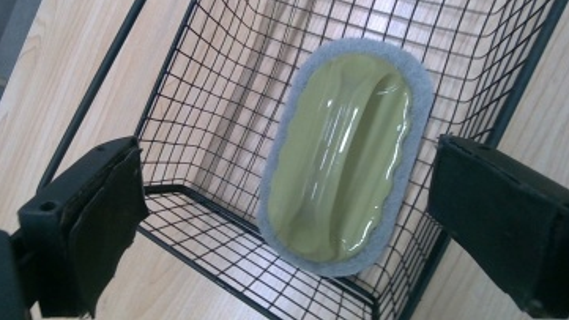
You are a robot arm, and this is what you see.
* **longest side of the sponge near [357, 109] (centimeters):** 13.2
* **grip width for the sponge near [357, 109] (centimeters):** 7.5
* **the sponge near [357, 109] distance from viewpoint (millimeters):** 169
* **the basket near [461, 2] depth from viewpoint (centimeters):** 19.9
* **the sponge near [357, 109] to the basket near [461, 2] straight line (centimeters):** 10.1
